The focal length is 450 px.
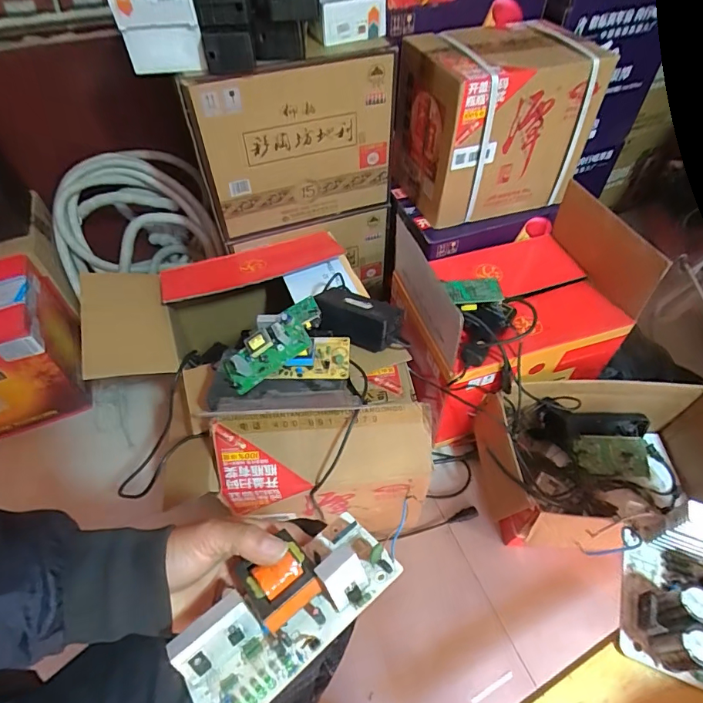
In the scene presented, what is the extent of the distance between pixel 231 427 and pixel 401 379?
0.283m

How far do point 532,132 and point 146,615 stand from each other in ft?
3.037

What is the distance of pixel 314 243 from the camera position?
40.80 inches

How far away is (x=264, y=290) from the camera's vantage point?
40.84 inches

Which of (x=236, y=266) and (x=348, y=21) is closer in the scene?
(x=348, y=21)

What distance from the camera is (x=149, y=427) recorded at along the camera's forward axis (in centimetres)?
100.6

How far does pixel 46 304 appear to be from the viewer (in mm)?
1030

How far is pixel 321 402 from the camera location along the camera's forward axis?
0.583 meters

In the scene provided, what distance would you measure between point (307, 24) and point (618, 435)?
982 millimetres

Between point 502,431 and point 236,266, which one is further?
point 236,266

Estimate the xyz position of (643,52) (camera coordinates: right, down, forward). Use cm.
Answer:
(65.6, -67.1, 100.8)

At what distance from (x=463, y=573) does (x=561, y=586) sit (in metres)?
0.172

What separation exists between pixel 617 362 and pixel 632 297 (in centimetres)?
27.0

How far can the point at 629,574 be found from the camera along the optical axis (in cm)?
32.4

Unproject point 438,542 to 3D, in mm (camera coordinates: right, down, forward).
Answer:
(170, 370, 870)

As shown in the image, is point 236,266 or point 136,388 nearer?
point 236,266

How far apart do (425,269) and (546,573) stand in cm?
60.2

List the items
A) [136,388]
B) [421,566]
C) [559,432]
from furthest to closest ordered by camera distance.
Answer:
[136,388], [559,432], [421,566]

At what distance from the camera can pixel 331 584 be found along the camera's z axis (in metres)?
0.313

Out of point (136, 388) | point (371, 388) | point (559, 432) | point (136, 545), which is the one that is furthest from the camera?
point (136, 388)

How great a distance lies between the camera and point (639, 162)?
4.427 feet

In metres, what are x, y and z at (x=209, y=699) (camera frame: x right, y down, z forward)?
(-0.096, 0.236, 0.304)

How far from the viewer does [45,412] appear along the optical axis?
1004 millimetres
